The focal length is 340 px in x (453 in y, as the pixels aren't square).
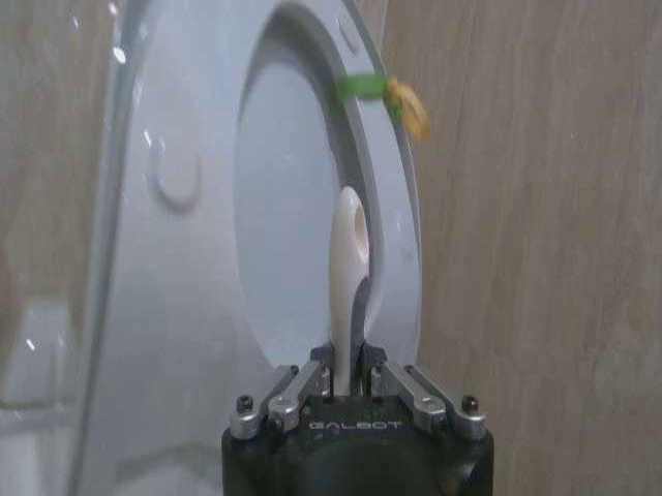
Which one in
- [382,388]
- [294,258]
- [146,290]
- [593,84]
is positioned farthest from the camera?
[593,84]

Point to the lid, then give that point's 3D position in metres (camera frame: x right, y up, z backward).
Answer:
(284, 187), at (-0.060, 0.058, -0.414)

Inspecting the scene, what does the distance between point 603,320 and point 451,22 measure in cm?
59.7

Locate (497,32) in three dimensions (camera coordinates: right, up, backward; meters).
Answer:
(0.363, 0.364, -0.746)

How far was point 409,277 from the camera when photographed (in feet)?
1.485

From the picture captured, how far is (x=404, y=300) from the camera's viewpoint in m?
0.447

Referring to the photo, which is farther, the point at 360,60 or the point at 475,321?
the point at 475,321

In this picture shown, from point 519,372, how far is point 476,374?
0.086 m

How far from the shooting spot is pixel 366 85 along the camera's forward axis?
43.8cm

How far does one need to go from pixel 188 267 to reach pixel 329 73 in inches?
11.06

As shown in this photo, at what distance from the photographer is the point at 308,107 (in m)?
0.442

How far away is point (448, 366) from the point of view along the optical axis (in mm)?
760

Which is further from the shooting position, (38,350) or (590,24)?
(590,24)

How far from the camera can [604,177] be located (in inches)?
23.24

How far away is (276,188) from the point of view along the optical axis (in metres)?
0.405

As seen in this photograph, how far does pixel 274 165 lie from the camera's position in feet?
1.318

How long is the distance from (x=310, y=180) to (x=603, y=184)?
52.9cm

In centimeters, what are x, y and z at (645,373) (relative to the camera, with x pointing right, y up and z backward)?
(49.5, -14.6, -53.1)

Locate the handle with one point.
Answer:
[349, 249]
